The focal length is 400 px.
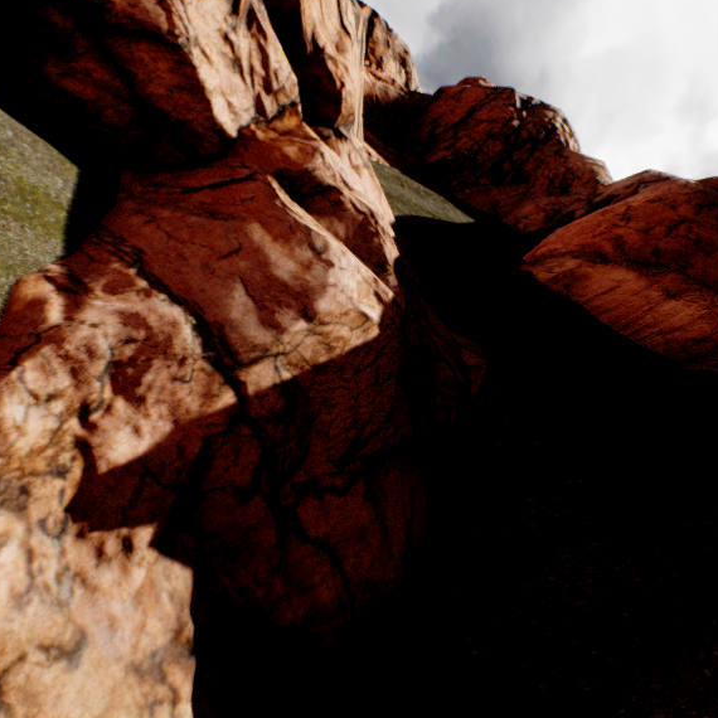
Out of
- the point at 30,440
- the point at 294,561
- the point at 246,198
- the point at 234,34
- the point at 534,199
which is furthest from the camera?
the point at 534,199

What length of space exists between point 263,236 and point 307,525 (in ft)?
16.2

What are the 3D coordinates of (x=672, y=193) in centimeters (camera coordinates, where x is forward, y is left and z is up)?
(1382, -1112, 589)

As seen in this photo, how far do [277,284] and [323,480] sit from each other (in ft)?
10.8

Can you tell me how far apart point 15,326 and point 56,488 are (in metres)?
2.23

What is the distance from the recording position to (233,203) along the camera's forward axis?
7.74 m

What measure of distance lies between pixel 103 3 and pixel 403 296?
772 cm

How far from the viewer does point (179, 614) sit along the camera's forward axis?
4666mm

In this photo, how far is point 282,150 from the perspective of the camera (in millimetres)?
9062

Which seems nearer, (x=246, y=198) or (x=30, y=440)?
(x=30, y=440)

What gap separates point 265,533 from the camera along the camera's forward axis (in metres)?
5.82

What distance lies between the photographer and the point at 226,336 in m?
6.05

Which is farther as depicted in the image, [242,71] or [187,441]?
[242,71]

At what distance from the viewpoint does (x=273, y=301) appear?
21.3 feet

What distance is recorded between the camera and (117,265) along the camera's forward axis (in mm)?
6299

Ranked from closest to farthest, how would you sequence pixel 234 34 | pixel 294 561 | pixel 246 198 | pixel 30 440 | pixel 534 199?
1. pixel 30 440
2. pixel 294 561
3. pixel 246 198
4. pixel 234 34
5. pixel 534 199

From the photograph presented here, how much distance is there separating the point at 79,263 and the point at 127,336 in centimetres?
201

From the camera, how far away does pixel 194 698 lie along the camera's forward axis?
4361mm

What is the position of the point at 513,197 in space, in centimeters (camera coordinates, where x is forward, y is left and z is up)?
(2861, -1122, 1179)

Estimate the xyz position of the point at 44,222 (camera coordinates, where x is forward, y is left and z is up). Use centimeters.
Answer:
(654, 504, 220)

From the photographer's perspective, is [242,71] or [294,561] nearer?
[294,561]

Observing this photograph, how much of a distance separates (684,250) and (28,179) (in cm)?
1797

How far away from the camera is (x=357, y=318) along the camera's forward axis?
705 cm
